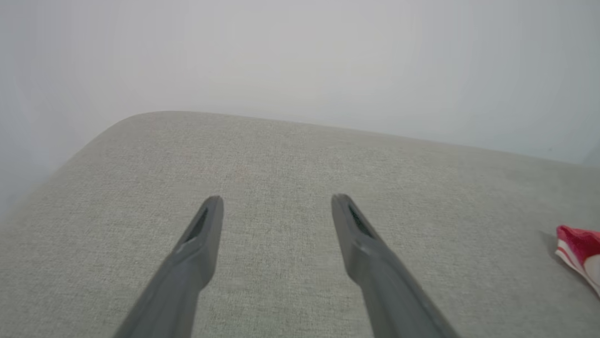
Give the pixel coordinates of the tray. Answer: No tray visible.
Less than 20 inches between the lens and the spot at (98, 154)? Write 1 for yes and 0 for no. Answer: 1
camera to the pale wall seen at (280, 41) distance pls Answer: 20.6 inches.
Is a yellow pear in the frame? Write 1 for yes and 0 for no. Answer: 0
